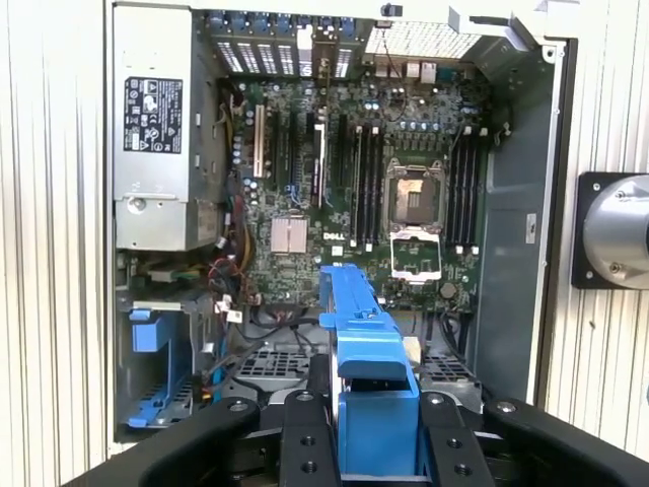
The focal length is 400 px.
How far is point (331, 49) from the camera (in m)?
0.407
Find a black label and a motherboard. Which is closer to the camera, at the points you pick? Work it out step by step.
Black label: at (152, 98), depth ≈ 35.0 cm
Motherboard: at (361, 171), depth ≈ 50.5 cm
Comparison: 35.0 < 50.5
Closer to the camera: black label
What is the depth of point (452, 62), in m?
0.464
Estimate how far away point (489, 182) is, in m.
0.512
